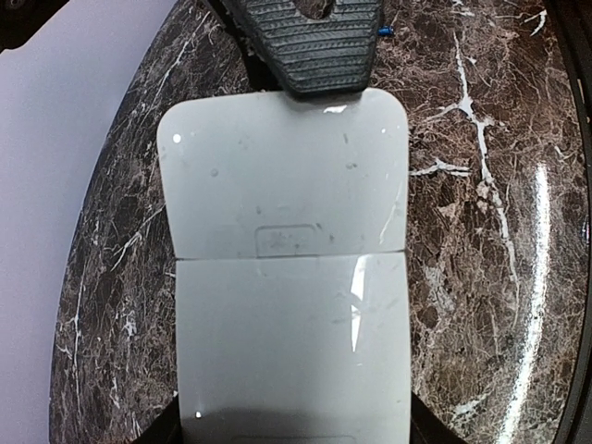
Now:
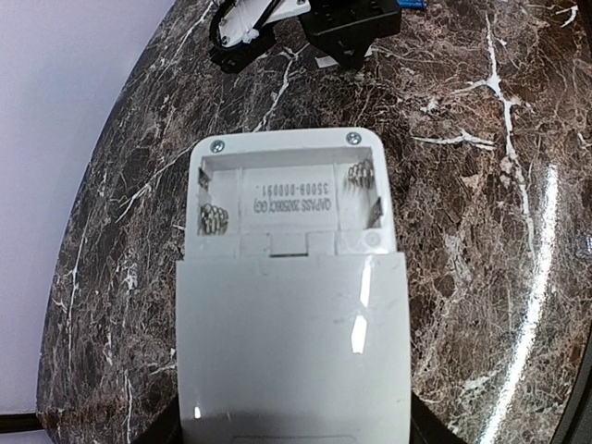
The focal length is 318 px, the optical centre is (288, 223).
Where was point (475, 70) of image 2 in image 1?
[446, 94]
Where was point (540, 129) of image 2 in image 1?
[516, 148]
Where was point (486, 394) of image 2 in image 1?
[477, 417]
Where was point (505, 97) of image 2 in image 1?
[478, 119]
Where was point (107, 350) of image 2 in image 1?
[114, 394]
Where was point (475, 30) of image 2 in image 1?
[444, 50]
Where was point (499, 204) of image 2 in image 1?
[478, 231]
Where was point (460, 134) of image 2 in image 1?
[434, 163]
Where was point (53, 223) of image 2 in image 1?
[51, 271]
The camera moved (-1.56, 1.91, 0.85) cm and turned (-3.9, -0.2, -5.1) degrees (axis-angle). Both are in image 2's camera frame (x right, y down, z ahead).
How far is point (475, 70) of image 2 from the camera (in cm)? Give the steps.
Match in image 1: (446, 94)
Lens distortion: too large to triangulate
Depth ≈ 23.8 cm
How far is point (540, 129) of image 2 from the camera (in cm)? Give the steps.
Match in image 1: (516, 148)
Lens distortion: too large to triangulate
Depth ≈ 20.1 cm
